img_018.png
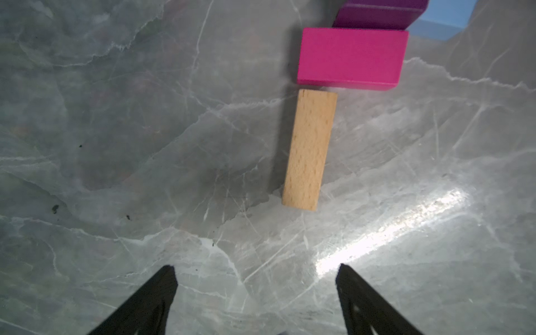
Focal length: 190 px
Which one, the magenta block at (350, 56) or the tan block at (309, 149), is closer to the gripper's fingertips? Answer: the tan block
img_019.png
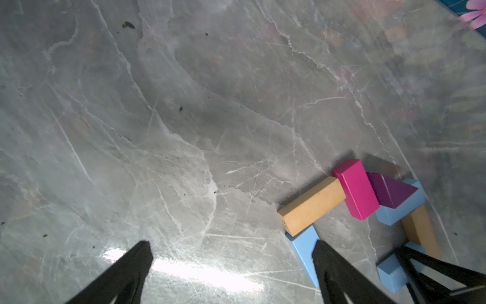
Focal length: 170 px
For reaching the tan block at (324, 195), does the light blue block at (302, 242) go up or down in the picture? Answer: up
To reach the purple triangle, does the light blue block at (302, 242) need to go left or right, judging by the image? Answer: right
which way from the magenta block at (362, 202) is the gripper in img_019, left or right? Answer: left
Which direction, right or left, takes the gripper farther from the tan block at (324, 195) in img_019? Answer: left
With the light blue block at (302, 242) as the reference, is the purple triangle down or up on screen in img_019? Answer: up
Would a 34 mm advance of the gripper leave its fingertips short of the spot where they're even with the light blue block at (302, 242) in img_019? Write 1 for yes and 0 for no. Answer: 1
